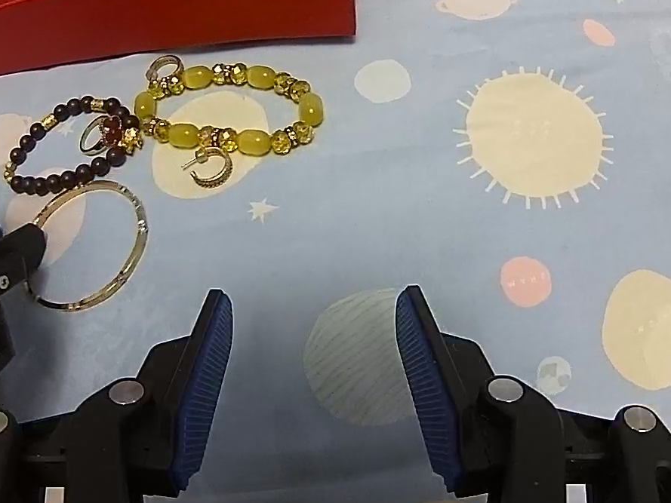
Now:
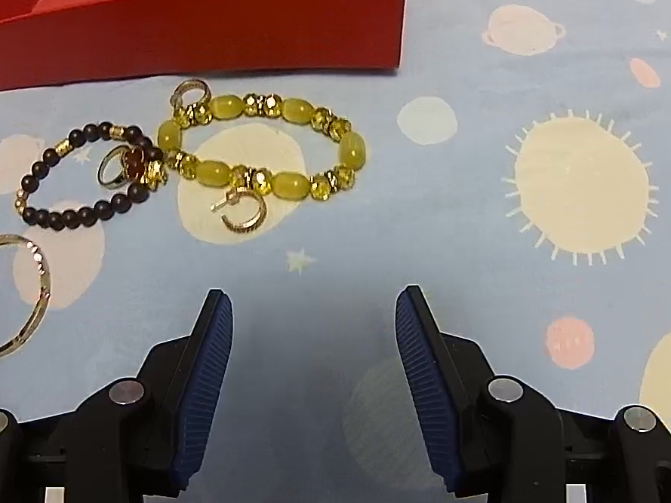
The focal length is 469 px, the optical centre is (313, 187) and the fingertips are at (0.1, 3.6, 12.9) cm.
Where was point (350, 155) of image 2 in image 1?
[308, 112]
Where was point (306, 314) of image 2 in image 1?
[267, 257]
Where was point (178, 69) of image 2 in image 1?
[153, 47]
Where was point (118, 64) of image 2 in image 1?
[99, 45]
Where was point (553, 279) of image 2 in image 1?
[506, 221]
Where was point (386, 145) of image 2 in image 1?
[342, 103]
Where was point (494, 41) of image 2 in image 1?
[447, 8]
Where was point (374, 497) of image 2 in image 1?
[335, 434]
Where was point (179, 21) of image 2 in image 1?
out of view
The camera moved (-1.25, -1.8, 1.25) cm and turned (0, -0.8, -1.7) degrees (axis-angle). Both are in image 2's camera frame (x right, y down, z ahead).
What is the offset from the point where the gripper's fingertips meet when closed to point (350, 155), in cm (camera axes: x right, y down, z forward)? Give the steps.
Same point in image 1: (308, 112)
Lens distortion: small
Corrected for the turn = (308, 112) rotated by (0, 0.8, 1.7) degrees = (317, 112)
Shift in y = 112 - 155 = -43 px
Pixels from centre = 112 - 187 = -75 px
Depth = (focal length · move down - pixels from centre · move ahead) / shift = (469 · (-1.8) - (-75) · 1.25) / (-43) = (-844.2 - (-93.75)) / (-43) = -750.45 / (-43) = 17.5 cm
Right of the camera = (x - centre x) · depth / focal length = (350 - 313) · 17.5 / 469 = 1.4 cm
Down from the camera = (y - centre y) · depth / focal length = (155 - 187) · 17.5 / 469 = -1.2 cm
From the fingertips = (right, down, depth) - fingertips = (1.4, -1.2, 17.5) - (0.1, 3.6, 12.9) = (1.3, -4.8, 4.6) cm
Between the fingers? no
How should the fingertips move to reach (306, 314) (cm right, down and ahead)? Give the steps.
Same point in image 1: (267, 257)
Lens distortion: small
Corrected for the turn = (267, 257) rotated by (0, 0.8, 1.7) degrees = (272, 256)
Shift in y = 256 - 314 = -58 px
Pixels from centre = 256 - 187 = 69 px
Depth = (focal length · move down - pixels from centre · move ahead) / shift = (469 · (-1.8) - 69 · 1.25) / (-58) = (-844.2 - 86.25) / (-58) = -930.45 / (-58) = 16.0 cm
Right of the camera = (x - centre x) · depth / focal length = (306 - 313) · 16.0 / 469 = -0.2 cm
Down from the camera = (y - centre y) · depth / focal length = (314 - 187) · 16.0 / 469 = 4.3 cm
From the fingertips = (right, down, depth) - fingertips = (-0.2, 4.3, 16.0) - (0.1, 3.6, 12.9) = (-0.3, 0.7, 3.1) cm
Between the fingers? no
